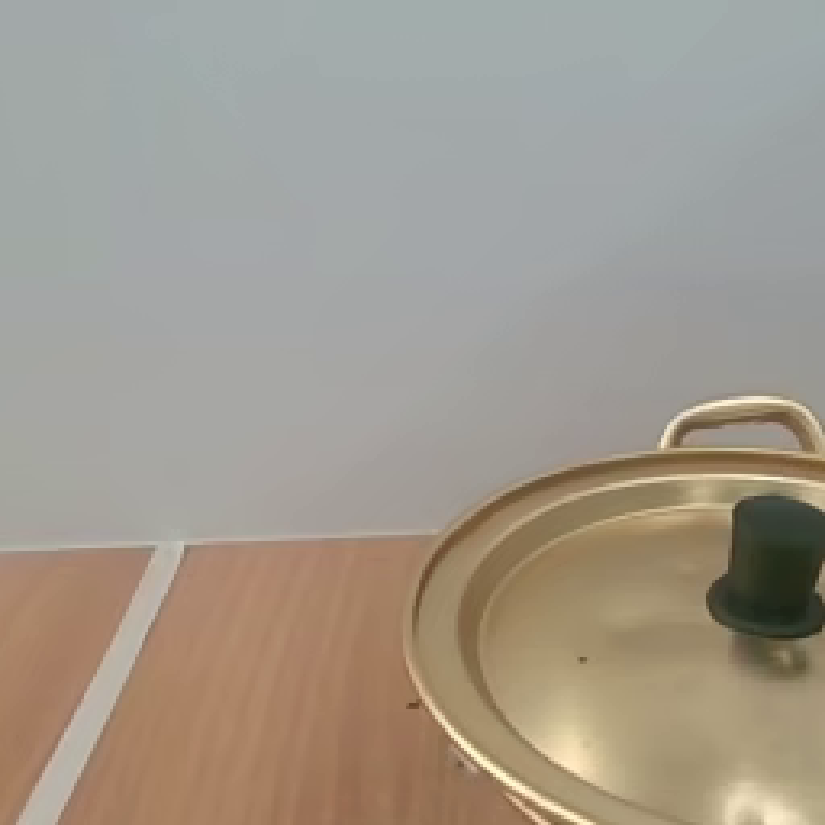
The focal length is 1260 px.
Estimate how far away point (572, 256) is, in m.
0.45
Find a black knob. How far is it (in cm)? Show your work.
Pixel: (771, 565)
Edges: (763, 642), (776, 495)
Apparent size = sqrt((776 - 763)^2 + (642 - 495)^2) = 148 px
Actual size ≈ 3.4 cm
Depth = focal length * actual size / apparent size = 1260 * 3.4 / 148 = 28.9 cm
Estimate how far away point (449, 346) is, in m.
0.47
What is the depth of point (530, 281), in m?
0.45
